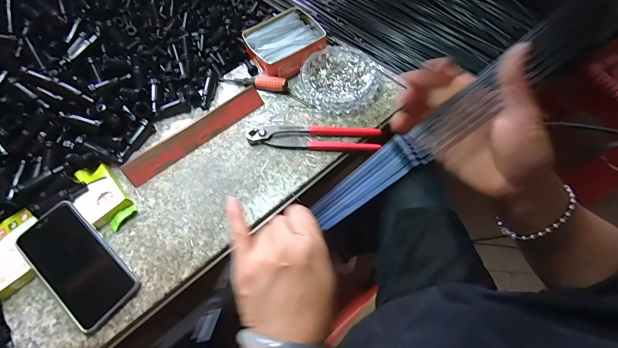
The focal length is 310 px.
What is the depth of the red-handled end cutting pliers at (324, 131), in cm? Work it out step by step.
Edge pixels: (247, 140), (380, 144)
Real size across the view ≈ 19.9 cm
Size in the image = √((380 - 247)² + (144 - 140)²) = 133 px
Distance from the camera = focal length · real size / size in the image = 310 · 19.9 / 133 = 46.4 cm
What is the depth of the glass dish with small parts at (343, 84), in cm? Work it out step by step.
Edge pixels: (297, 85), (380, 85)
Real size across the view ≈ 13.6 cm
Size in the image = 380 - 297 = 83 px
Distance from the camera = focal length · real size / size in the image = 310 · 13.6 / 83 = 50.8 cm
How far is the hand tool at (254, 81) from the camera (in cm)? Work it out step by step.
Edge pixels: (220, 78), (288, 88)
Real size across the view ≈ 11.5 cm
Size in the image = √((288 - 220)² + (88 - 78)²) = 69 px
Distance from the camera = focal length · real size / size in the image = 310 · 11.5 / 69 = 51.7 cm
